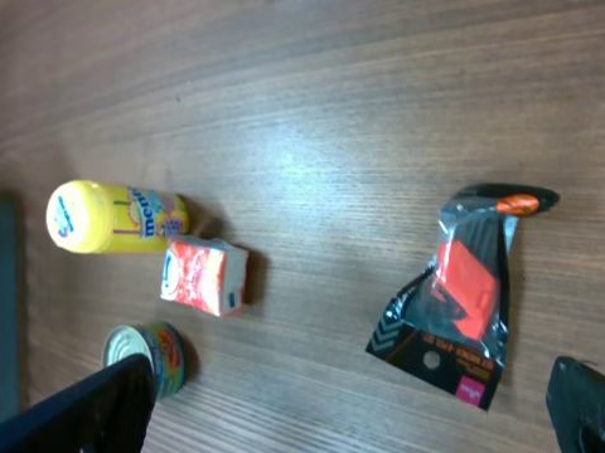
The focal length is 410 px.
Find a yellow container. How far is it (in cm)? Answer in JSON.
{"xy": [107, 218], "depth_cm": 30.4}
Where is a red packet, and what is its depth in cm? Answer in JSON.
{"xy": [206, 263], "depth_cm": 31.4}
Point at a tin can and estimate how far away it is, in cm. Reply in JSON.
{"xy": [149, 339], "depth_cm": 34.9}
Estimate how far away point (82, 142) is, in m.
0.466
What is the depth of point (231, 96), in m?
0.357
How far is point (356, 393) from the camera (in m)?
0.284
